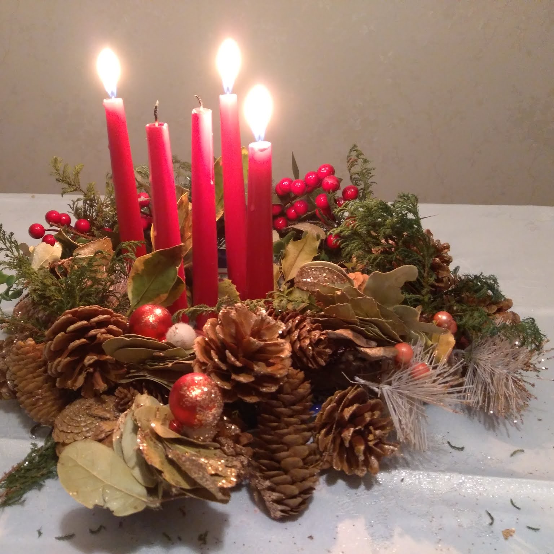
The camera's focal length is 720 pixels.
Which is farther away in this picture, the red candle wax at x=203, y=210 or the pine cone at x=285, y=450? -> the red candle wax
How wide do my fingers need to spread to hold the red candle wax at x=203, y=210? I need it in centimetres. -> 1.8 centimetres
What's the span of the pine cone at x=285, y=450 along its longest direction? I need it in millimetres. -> 111 millimetres
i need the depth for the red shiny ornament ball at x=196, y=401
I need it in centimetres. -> 50.7 centimetres
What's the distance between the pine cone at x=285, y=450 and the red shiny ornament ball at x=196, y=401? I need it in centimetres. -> 8.0 centimetres
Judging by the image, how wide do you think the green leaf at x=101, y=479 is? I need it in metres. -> 0.042 metres
